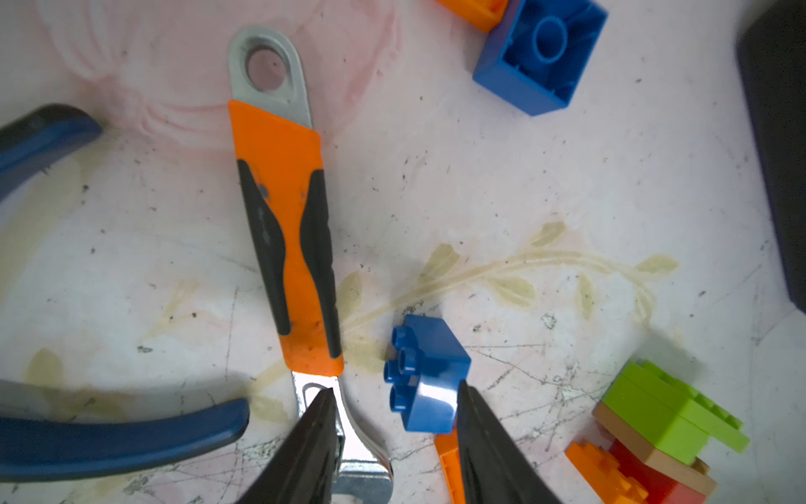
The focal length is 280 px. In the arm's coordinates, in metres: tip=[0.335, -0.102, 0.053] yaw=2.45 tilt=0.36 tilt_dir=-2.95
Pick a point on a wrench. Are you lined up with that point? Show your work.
Wrench: at (283, 219)
Spot straight below the gripper: (378, 344)
Error right in the image: about -0.035 m
Error up in the image: about 0.057 m
Image right, in the arm's axes = (cos(yaw), sin(yaw)) = (cos(2.45), sin(2.45)) = (-0.770, 0.638)
Image up, in the arm's axes = (-sin(yaw), cos(yaw)) = (-0.638, -0.770)
Move = error right * image right + error up * image up = -0.035 * (-0.770, 0.638) + 0.057 * (-0.638, -0.770) = (-0.009, -0.066) m
Goal = tip + move = (0.335, -0.102) + (-0.009, -0.066) = (0.326, -0.168) m
Distance to move = sqrt((-0.009)^2 + (-0.066)^2) = 0.067 m
Lined up (within 0.02 m)? 0.067 >= 0.02, so no
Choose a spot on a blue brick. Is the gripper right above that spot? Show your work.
Blue brick: at (437, 361)
Spot straight below the gripper: (378, 344)
Error right in the image: about 0.017 m
Error up in the image: about 0.008 m (measured in the arm's xy plane; from this camera angle, the point appears below the landing spot)
Image right, in the arm's axes = (cos(yaw), sin(yaw)) = (cos(2.45), sin(2.45)) = (-0.770, 0.638)
Image up, in the arm's axes = (-sin(yaw), cos(yaw)) = (-0.638, -0.770)
Move = error right * image right + error up * image up = 0.017 * (-0.770, 0.638) + 0.008 * (-0.638, -0.770) = (-0.018, 0.005) m
Goal = tip + move = (0.335, -0.102) + (-0.018, 0.005) = (0.317, -0.097) m
Distance to move = sqrt((-0.018)^2 + 0.005^2) = 0.019 m
Lined up (within 0.02 m)? 0.019 < 0.02, so yes
